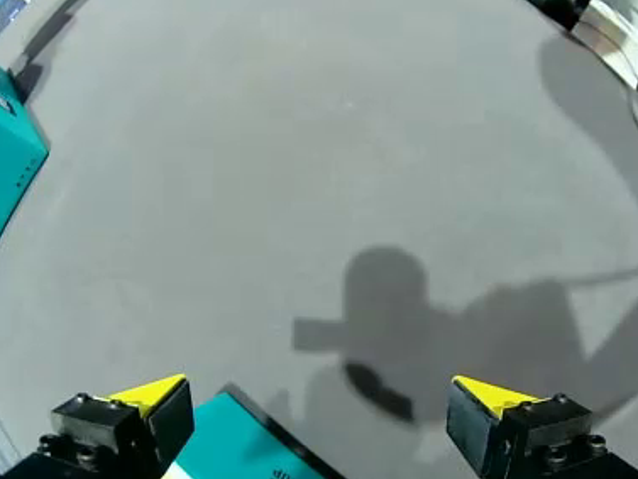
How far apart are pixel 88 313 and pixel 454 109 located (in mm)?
458

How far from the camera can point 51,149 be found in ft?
1.301

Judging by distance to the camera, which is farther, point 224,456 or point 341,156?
point 341,156

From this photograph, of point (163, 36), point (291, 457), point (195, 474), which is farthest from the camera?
point (163, 36)

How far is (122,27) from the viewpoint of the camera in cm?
42.8

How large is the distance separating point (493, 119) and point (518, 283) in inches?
6.80

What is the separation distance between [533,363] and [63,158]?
0.608 m

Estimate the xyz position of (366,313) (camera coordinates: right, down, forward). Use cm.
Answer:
(4.1, 6.5, 30.9)

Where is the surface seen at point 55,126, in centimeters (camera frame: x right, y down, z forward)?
(-39.3, -17.1, 40.5)

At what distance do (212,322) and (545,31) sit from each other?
1.771ft

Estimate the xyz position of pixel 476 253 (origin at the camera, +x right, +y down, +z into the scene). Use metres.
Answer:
(0.145, 0.012, 0.308)

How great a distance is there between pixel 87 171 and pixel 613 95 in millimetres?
683

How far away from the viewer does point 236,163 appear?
13.87 inches

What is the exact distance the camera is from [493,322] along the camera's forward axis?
29.4 cm

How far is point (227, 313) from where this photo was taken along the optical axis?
12.72 inches

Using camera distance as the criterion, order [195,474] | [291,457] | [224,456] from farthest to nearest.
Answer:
1. [291,457]
2. [224,456]
3. [195,474]

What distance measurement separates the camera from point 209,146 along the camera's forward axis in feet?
1.182

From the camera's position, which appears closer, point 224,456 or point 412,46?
point 224,456

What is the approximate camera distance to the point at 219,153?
1.171 ft

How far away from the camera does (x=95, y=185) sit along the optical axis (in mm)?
371

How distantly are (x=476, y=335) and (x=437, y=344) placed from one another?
3.8 centimetres

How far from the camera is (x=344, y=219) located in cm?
32.8
